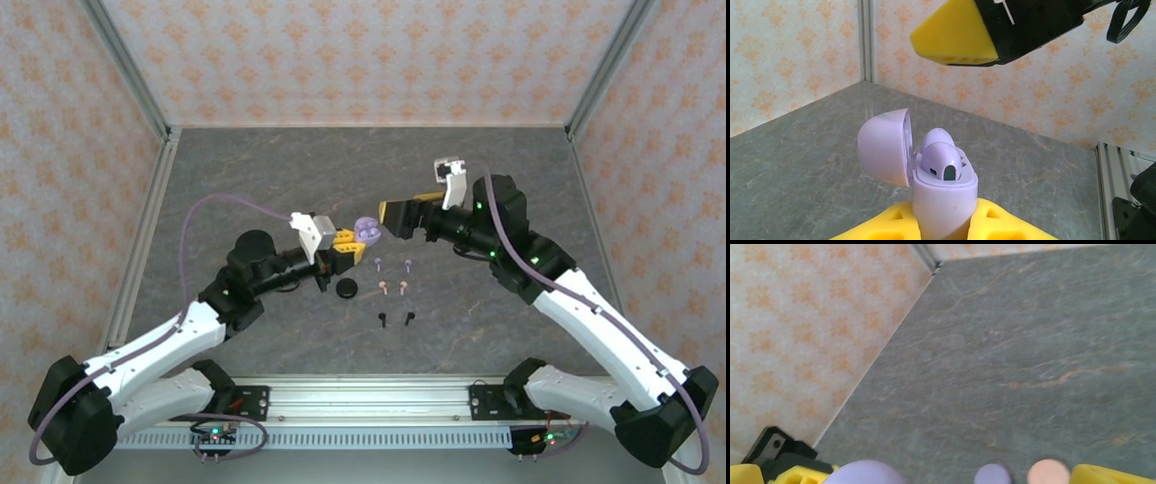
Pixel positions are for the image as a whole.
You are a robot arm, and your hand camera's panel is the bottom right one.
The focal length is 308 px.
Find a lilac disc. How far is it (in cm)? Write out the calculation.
Pixel: (992, 482)
Opposite edges: (973, 483), (1011, 483)
Apparent span = 1011 - 973 = 38 px
True span ~ 4.8 cm
Distance = focal length * true span / apparent span = 308 * 4.8 / 38 = 38.9 cm
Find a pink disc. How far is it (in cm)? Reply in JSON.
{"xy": [1048, 479], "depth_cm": 35.5}
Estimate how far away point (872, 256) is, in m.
0.811
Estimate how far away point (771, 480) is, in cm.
18.2
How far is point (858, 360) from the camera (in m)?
0.838
